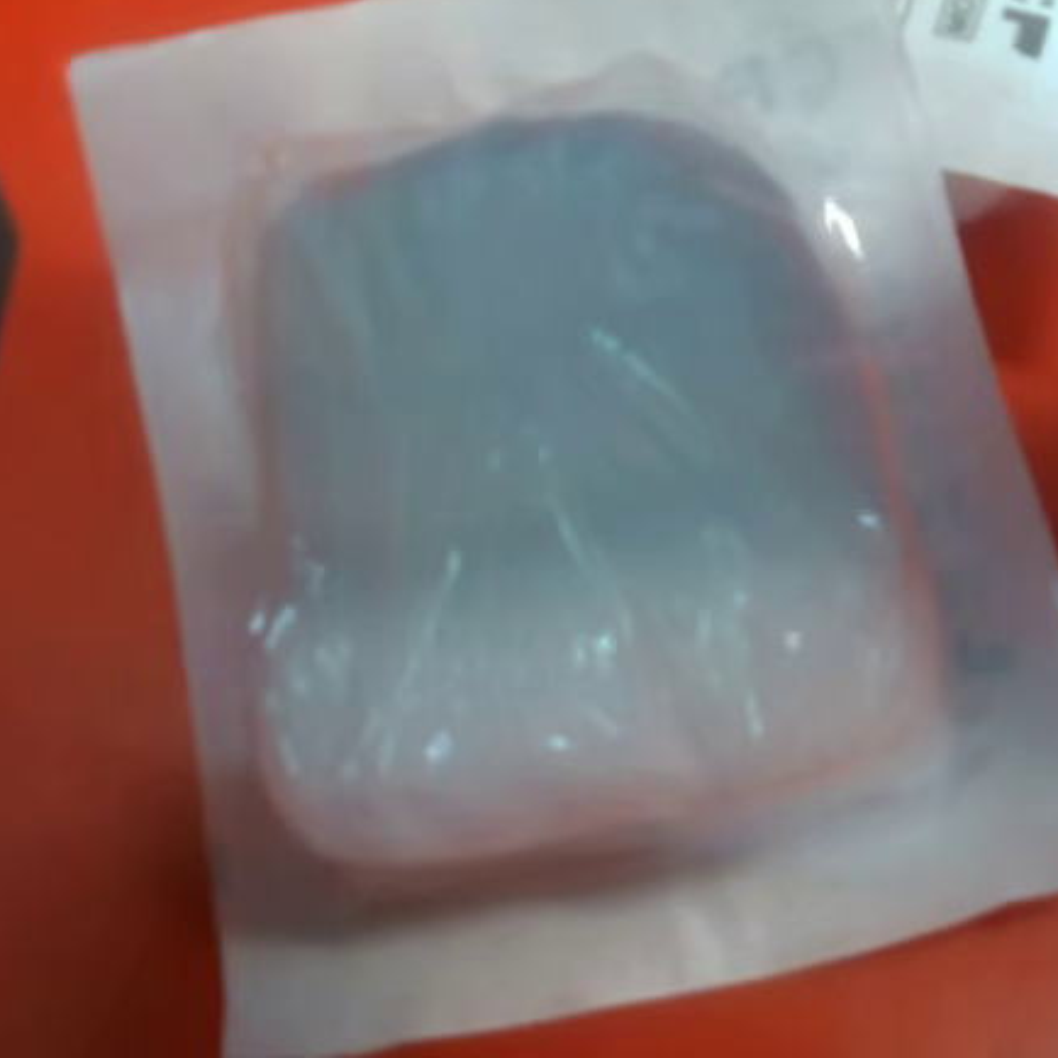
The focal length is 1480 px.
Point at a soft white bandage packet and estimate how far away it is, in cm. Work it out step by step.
Location: (254, 145)
Opposite edges: (175, 577), (992, 376)
Span in pixels = √((992 − 175)² + (577 − 376)²) = 841 px
Actual span ≈ 6.8 cm
Depth = focal length × actual span ÷ span in pixels = 1480 × 6.8 ÷ 841 = 12.0 cm
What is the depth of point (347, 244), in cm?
10.1
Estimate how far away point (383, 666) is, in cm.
9.5
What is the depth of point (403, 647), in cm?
9.5
